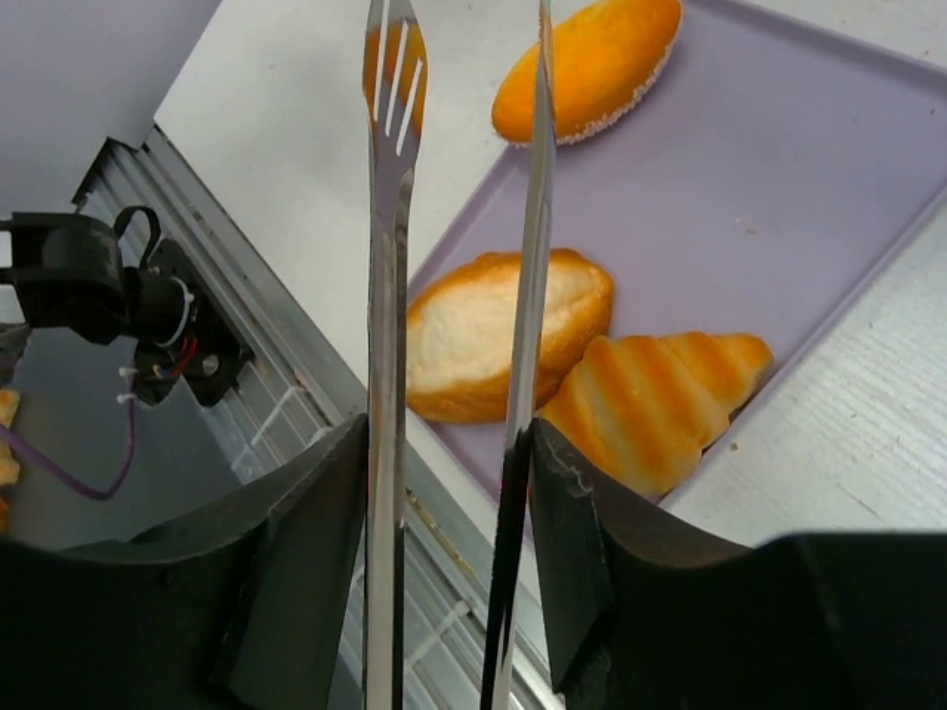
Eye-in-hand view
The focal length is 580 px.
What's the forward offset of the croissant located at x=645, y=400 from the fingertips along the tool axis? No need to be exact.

About 8 cm

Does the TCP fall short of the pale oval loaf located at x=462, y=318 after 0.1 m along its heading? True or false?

True

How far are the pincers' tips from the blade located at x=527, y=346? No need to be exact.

About 3 cm

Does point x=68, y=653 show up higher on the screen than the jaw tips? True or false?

False

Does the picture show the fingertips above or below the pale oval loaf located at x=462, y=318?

Below

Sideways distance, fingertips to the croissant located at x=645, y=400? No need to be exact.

Right by 9 cm

